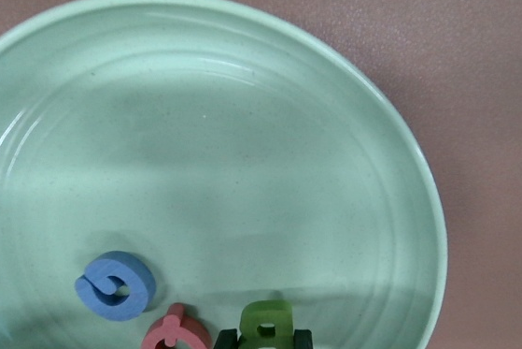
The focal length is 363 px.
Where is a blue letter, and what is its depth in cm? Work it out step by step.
Pixel: (116, 287)
Endpoints: (92, 262), (141, 312)
Apparent size = √((141 - 92)² + (312 - 262)²) = 70 px
Real size ≈ 3.1 cm
Distance from the camera = focal length × real size / apparent size = 363 × 3.1 / 70 = 16.1 cm
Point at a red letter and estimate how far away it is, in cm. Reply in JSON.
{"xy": [177, 341], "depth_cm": 17.5}
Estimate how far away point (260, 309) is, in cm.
15.0
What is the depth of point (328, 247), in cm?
15.5
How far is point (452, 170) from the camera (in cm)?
14.7
